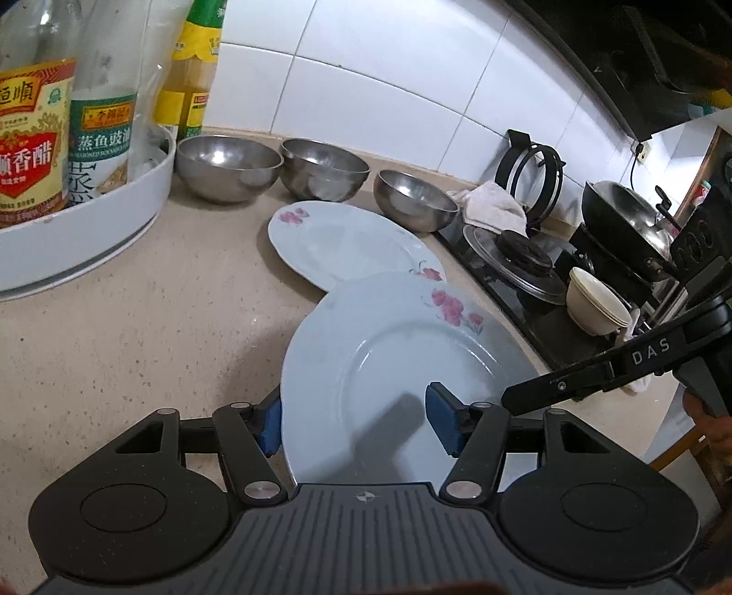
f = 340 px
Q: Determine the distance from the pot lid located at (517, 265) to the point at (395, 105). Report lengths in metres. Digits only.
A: 0.319
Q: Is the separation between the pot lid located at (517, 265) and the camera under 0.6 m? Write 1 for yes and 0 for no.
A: 1
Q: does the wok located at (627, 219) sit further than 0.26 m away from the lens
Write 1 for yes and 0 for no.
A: 1
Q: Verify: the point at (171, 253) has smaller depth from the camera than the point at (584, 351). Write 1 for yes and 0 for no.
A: 1
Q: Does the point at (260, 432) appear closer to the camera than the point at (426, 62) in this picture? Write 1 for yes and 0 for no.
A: 1
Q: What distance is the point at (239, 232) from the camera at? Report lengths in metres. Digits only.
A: 0.296
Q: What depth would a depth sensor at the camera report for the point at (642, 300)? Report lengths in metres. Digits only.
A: 0.610
